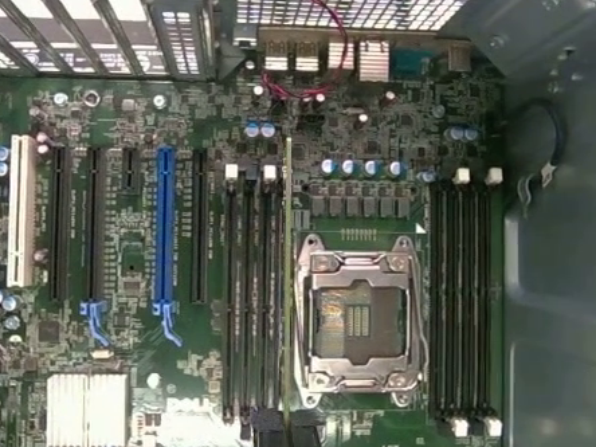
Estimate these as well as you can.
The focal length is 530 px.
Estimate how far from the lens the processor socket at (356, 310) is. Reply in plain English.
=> The camera's distance to the processor socket at (356, 310) comes out to 322mm.
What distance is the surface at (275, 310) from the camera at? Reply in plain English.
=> The surface at (275, 310) appears at a camera distance of 316mm.
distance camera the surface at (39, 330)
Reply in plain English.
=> Measured from the camera, the surface at (39, 330) is 299mm away.
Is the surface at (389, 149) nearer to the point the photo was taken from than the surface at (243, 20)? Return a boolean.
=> false
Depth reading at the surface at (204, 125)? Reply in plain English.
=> The range from the camera to the surface at (204, 125) is 318mm.
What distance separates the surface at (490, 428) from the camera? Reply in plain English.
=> The depth of the surface at (490, 428) is 314mm.
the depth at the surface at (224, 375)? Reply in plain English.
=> Along the camera's viewing axis, the surface at (224, 375) is 310mm out.
